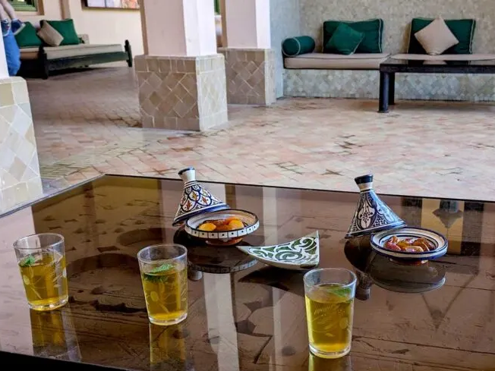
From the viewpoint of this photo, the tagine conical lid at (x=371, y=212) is 138 cm away.
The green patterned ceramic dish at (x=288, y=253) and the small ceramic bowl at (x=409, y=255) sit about 19 cm from each other.
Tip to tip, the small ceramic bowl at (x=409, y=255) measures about 12 cm.
